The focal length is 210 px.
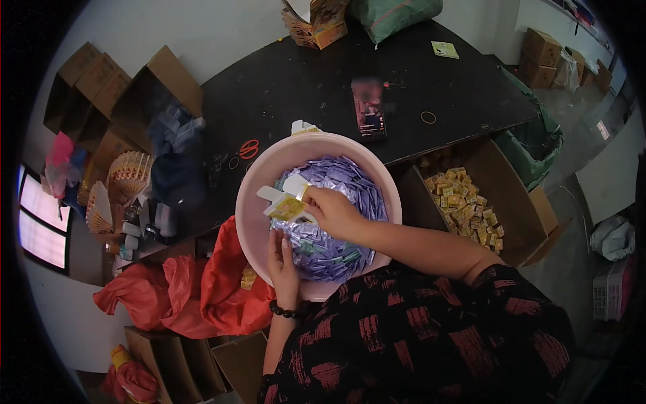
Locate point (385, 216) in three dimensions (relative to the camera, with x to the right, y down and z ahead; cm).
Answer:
(10.2, 3.2, 42.6)

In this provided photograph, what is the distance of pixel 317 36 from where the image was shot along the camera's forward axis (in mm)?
702

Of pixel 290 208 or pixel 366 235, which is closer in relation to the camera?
pixel 366 235

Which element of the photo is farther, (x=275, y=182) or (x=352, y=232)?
(x=275, y=182)

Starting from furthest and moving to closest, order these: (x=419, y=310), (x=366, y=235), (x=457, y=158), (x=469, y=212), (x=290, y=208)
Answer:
(x=457, y=158) → (x=469, y=212) → (x=290, y=208) → (x=366, y=235) → (x=419, y=310)

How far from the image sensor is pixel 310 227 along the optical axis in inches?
18.88

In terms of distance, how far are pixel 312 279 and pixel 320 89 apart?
0.618m

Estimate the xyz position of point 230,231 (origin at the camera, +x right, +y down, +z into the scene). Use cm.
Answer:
(-30.0, 8.7, 52.8)

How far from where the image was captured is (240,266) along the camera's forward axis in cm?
65.1

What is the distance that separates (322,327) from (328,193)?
0.216 metres

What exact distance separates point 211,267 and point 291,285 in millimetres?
340

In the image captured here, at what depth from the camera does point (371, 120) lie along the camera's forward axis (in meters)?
0.506

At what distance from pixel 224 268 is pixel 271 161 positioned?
1.258ft

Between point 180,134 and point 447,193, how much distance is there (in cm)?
116.8

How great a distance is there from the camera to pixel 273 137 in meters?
0.644

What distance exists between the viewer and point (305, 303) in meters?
0.453

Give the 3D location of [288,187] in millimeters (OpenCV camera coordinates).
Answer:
(-117, -32, 493)

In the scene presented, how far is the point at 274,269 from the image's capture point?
1.183 feet

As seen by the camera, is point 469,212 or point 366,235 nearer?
point 366,235

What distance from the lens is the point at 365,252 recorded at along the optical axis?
450 millimetres

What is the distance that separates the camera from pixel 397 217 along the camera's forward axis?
386 millimetres

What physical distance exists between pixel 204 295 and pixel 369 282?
587 millimetres

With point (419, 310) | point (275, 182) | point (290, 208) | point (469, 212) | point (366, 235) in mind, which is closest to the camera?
point (419, 310)
